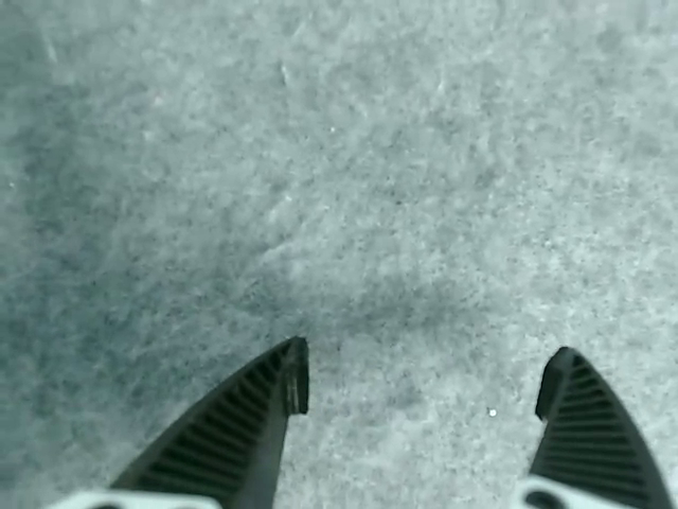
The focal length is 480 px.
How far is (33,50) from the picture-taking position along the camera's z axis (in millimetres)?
139

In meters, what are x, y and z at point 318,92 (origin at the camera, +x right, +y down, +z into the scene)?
(-0.010, -0.049, 0.145)

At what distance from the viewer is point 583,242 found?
14.9 cm

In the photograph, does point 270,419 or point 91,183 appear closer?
point 270,419

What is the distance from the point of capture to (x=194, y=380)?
0.140 meters

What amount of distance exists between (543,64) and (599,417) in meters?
0.109

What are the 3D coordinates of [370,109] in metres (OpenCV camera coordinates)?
(0.005, -0.044, 0.146)

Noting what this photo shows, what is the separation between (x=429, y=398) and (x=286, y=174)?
80 mm

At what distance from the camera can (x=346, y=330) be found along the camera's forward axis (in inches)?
5.64

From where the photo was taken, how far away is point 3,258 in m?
0.137

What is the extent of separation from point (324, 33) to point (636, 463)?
134mm

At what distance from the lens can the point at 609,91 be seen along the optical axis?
152 millimetres

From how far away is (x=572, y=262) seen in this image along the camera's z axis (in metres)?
0.149

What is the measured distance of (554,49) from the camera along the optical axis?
0.151m

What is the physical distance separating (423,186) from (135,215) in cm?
8.6

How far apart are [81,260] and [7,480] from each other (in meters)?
0.067

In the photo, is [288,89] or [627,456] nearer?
[627,456]

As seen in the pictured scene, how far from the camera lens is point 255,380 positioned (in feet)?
0.341

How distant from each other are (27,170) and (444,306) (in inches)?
5.06

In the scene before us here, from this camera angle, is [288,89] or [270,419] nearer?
[270,419]

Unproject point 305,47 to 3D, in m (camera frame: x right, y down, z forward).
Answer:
(-0.014, -0.063, 0.145)
